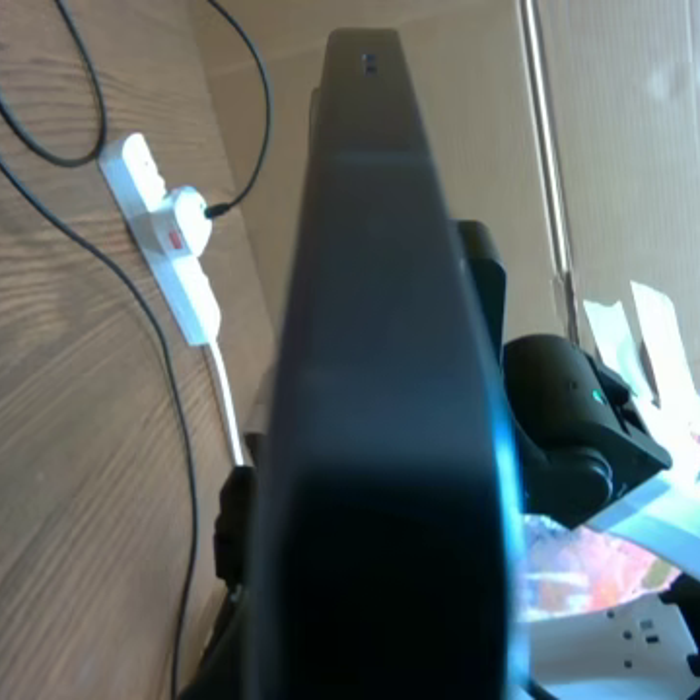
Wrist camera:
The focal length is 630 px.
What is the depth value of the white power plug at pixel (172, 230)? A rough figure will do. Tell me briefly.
The depth is 540 mm.
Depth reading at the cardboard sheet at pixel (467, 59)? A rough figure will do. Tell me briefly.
I'd say 828 mm.
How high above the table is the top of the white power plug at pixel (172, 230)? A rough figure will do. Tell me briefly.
Its top is 53 mm up.
